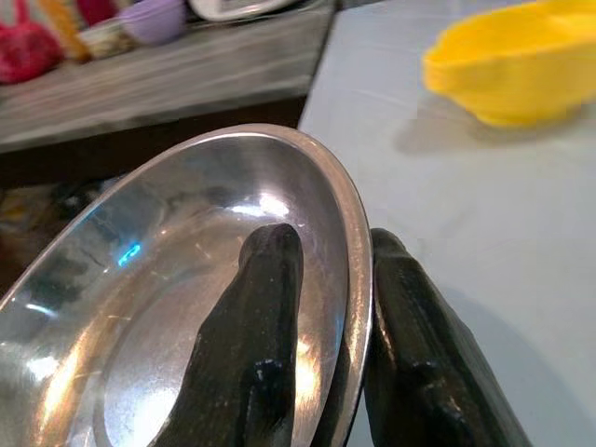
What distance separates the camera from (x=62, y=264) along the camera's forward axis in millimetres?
175

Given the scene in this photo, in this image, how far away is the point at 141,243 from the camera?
0.187 meters

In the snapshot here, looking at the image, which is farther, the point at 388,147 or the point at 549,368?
the point at 388,147

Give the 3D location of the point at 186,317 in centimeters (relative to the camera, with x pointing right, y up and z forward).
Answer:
(-4.8, -4.2, 16.0)

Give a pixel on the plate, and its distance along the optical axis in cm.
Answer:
(149, 317), 17.0 cm

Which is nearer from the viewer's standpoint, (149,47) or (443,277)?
(443,277)

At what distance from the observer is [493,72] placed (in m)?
0.206

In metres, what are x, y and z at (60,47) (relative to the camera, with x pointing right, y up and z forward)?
(-0.602, 0.429, 0.944)

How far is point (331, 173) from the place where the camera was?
10.7 cm

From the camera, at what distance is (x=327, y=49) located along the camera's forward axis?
0.462m

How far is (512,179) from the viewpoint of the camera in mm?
203

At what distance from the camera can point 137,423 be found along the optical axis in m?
0.136

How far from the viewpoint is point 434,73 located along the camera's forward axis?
0.233 m

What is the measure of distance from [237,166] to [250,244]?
0.080 meters

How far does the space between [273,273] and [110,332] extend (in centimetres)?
13.5

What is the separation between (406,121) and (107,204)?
0.210m

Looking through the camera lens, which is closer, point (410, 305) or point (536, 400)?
point (410, 305)

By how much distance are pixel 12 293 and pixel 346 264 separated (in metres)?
0.161
